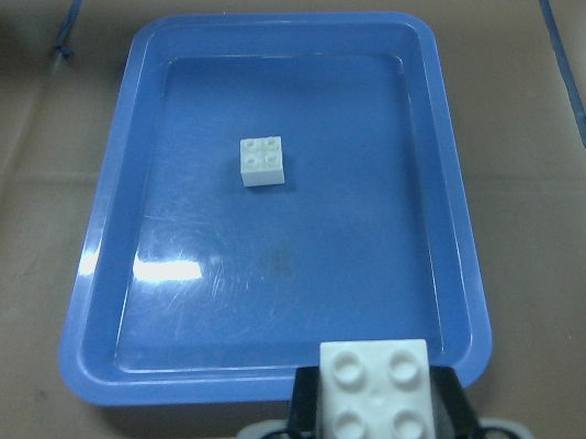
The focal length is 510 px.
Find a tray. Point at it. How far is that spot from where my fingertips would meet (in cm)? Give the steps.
Where the fingertips would meet: pixel (374, 397), depth ≈ 16.0 cm
Tray: pixel (214, 284), depth ≈ 36.3 cm
Ahead = object depth - fingertip depth = 36.3 - 16.0 = 20.3 cm
Right of the fingertips ≈ -9.9 cm
Down from the fingertips ≈ -0.7 cm
Distance = √(ahead² + right² + down²) = √(20.3² + (-9.9)² + (-0.7)²) = 22.6 cm
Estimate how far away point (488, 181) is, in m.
0.412
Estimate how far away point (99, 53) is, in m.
0.485
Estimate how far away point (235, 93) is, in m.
0.457
